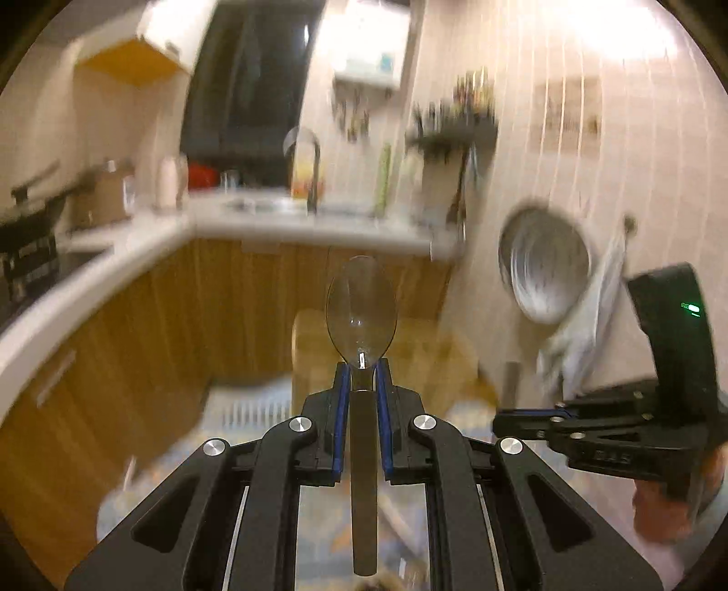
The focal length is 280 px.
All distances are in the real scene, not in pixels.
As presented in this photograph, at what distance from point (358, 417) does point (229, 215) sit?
3.439 feet

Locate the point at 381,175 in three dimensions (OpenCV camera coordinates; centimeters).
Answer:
(9.9, -68.5, 140.5)

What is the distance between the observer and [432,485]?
63mm

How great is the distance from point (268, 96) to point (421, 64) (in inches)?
32.67

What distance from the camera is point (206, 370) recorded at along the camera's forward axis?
112.5 centimetres

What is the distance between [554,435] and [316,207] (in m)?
1.34

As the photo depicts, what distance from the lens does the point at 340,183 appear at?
4.637ft

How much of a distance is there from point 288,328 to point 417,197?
90.2 cm

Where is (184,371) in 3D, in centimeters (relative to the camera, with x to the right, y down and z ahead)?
(-66.8, 25.8, 86.3)

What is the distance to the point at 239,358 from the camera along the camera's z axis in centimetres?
113.5

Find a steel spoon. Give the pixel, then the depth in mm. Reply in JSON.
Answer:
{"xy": [362, 314], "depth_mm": 126}

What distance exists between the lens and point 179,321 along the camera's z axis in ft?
2.70

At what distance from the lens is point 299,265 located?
1.00 m

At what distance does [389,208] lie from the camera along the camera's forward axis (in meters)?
1.44

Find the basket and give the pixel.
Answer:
[314,346]

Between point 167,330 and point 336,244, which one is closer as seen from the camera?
point 167,330

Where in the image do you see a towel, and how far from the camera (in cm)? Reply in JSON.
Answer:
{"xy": [587, 328], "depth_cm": 41.0}

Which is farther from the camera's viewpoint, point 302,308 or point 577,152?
point 302,308

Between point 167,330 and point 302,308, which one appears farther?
point 302,308

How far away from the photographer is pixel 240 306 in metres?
1.03
